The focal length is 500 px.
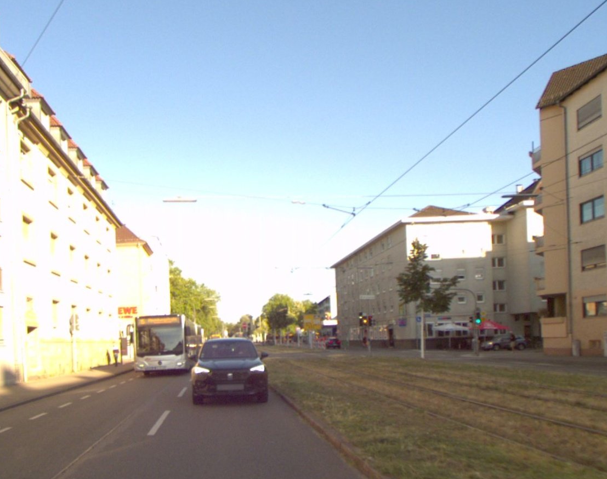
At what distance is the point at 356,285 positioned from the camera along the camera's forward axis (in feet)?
271

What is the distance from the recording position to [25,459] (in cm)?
629

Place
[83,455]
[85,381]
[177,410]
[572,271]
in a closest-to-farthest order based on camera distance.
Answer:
[83,455], [177,410], [85,381], [572,271]

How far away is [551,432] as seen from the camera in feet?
29.1

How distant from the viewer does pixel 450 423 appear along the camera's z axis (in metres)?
9.80

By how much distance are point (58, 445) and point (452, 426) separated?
7.09 metres

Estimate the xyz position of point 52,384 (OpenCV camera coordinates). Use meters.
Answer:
(-10.21, 5.71, 18.17)

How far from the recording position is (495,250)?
64050 millimetres

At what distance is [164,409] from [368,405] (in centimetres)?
509

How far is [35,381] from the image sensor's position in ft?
63.0

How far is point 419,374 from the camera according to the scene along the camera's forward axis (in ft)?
73.7

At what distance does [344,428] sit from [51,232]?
2024 centimetres

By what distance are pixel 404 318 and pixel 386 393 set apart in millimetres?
47730

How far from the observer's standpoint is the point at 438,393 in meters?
14.8

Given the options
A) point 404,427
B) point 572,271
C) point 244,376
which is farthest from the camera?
point 572,271

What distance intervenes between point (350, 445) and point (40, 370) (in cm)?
1841

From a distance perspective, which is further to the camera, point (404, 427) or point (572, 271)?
point (572, 271)

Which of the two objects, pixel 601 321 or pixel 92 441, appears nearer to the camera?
pixel 92 441

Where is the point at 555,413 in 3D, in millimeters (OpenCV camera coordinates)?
(5181, 3726, 11048)

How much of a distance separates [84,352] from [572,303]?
1172 inches

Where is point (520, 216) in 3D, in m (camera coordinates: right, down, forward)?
(23.32, -1.80, 62.67)

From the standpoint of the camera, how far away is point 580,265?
33.3 m

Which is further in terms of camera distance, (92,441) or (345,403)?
(345,403)
